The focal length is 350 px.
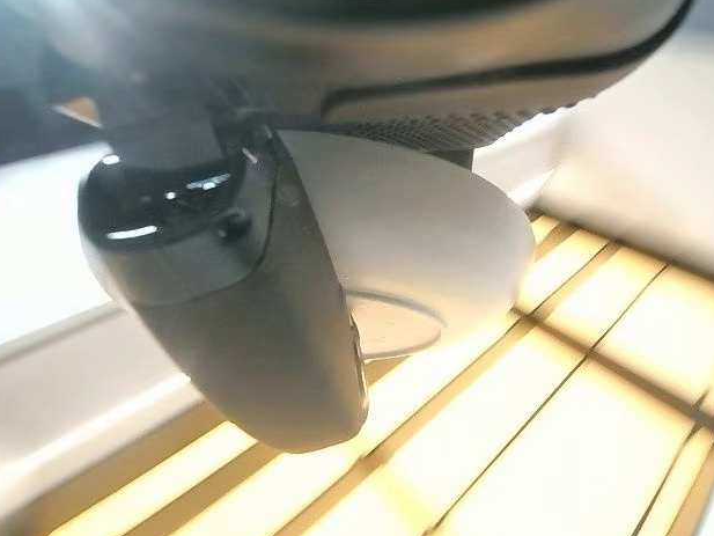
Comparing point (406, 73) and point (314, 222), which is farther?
point (314, 222)

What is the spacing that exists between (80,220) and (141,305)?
20 mm

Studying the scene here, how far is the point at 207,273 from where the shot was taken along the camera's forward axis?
0.244 feet

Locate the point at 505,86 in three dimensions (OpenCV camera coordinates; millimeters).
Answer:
(26, -31, 62)

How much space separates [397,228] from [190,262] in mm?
49

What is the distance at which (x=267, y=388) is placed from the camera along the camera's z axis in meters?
0.095

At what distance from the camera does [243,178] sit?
68 mm

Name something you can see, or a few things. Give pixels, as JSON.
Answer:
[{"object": "white plate", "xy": [417, 239]}]

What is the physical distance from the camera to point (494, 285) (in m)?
0.101

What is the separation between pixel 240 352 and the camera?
0.088 metres

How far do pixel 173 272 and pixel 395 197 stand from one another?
0.053m

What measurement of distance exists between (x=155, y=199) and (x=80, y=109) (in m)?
0.018

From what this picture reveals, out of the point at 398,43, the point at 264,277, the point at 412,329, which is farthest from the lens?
the point at 412,329

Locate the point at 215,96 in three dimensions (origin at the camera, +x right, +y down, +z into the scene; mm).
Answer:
(-23, -28, 60)

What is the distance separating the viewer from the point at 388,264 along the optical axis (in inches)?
3.74

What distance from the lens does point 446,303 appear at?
102 millimetres

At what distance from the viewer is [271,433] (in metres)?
0.108

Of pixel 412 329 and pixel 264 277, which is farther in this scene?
pixel 412 329
